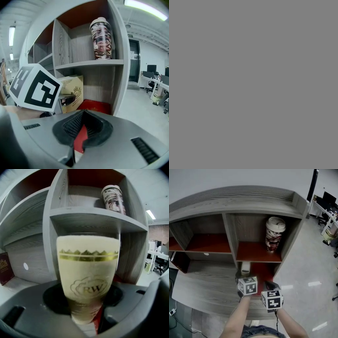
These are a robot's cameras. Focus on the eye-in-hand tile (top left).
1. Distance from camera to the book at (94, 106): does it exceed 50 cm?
no
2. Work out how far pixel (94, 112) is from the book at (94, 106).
approx. 18 cm
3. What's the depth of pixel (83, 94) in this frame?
approx. 34 cm
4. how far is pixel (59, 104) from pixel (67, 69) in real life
approx. 20 cm
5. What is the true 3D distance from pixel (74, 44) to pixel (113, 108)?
approx. 38 cm
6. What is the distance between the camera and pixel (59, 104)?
approx. 10 cm
